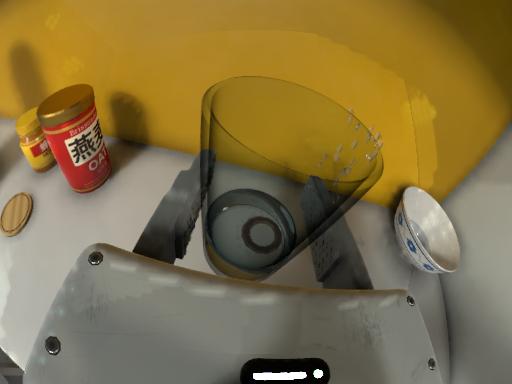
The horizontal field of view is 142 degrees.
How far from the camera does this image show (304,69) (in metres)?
0.201

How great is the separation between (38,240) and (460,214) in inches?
27.71

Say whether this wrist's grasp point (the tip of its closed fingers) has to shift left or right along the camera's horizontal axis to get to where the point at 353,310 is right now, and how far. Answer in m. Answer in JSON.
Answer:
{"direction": "right", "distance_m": 0.023}

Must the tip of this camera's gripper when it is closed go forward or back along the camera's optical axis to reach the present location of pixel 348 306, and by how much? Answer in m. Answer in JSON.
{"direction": "back", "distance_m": 0.100}

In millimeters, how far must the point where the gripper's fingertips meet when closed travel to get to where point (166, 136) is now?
217

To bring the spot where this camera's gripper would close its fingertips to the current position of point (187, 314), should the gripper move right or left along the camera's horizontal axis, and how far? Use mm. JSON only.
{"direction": "left", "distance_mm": 17}

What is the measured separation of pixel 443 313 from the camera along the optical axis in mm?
224

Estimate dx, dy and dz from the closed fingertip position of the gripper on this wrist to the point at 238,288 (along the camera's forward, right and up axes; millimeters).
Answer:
(-101, -7, -37)

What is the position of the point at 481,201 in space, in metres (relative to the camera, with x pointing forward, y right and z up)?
(0.219, 0.422, -0.018)

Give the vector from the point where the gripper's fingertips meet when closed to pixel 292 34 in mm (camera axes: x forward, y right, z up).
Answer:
(27, 35, 152)

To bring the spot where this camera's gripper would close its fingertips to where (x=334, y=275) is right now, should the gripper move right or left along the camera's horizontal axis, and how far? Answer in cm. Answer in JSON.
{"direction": "right", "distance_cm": 3.2}

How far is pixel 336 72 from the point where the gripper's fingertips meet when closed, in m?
0.160

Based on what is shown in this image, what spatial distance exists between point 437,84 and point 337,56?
5.82 inches

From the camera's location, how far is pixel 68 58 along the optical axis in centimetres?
17.9

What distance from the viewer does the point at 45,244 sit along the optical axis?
0.159 m

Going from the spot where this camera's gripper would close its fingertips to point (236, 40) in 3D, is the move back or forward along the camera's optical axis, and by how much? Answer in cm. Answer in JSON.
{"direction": "forward", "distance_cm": 3.8}

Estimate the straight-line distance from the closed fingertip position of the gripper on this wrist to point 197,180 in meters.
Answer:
0.058

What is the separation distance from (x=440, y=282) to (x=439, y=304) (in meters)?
0.053

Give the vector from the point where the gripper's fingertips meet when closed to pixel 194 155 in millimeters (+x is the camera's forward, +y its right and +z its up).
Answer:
(173, -102, 44)

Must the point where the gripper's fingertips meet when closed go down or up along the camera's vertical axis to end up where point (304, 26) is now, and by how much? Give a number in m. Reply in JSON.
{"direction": "up", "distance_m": 0.158}
